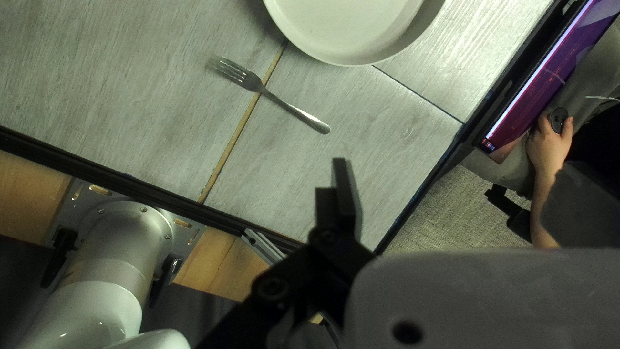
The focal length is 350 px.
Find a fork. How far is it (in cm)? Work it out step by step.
Position in the image: (235, 73)
Opposite edges: (217, 62), (330, 128)
Apparent size = √((330 − 217)² + (128 − 62)²) = 131 px
Physical size ≈ 17.8 cm
Distance from the camera = focal length × physical size / apparent size = 350 × 17.8 / 131 = 47.6 cm
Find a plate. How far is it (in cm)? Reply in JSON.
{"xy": [349, 32], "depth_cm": 45.8}
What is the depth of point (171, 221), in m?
0.52
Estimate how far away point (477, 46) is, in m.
0.50
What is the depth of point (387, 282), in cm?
7.4
